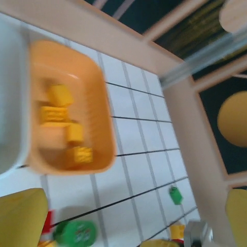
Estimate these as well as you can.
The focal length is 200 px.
Would the hand remain short of the white tub at pixel column 0, row 77 following a 30 inches forward move along its axis? no
Do we move right or left to line up with the white tub at pixel column 0, row 77? left
